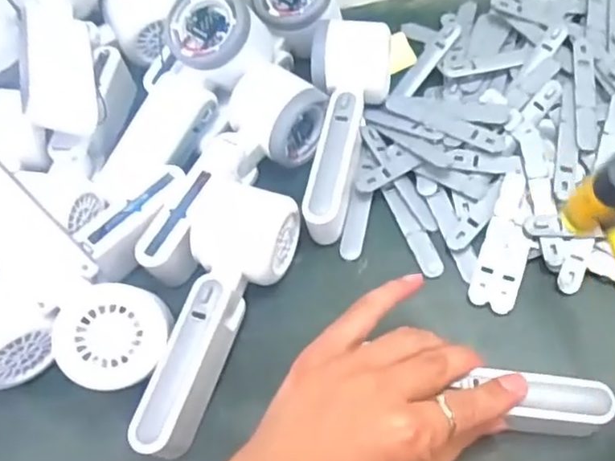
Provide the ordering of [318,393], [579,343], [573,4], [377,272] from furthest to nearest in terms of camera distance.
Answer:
[573,4], [377,272], [579,343], [318,393]

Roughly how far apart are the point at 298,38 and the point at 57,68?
0.169 meters

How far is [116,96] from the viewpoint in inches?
18.75

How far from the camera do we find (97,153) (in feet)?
1.503

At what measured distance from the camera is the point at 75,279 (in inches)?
15.15

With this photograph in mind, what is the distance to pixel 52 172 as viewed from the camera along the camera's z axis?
443 millimetres

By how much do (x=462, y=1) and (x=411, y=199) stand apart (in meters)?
0.200

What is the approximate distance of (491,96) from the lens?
43.8 cm

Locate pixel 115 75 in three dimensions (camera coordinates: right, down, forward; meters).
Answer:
(-0.137, -0.113, 0.484)

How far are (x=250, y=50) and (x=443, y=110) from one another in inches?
5.61

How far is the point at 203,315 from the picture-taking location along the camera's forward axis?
1.225 ft

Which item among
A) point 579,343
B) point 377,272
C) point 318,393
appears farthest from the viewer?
point 377,272

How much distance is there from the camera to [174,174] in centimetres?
42.9

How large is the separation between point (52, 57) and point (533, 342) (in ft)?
1.168

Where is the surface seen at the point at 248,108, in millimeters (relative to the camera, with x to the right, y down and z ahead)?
(-40, -85, 448)

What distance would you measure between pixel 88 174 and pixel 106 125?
0.119 ft

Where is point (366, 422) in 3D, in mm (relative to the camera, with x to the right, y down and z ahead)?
(27, 86, 278)

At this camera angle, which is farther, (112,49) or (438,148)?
(112,49)

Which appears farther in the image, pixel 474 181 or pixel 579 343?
pixel 474 181

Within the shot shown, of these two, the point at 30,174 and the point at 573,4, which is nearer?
the point at 30,174

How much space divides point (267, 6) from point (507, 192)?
0.740 ft

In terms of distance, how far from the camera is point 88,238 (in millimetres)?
409

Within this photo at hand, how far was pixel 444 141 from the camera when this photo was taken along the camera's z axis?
435mm
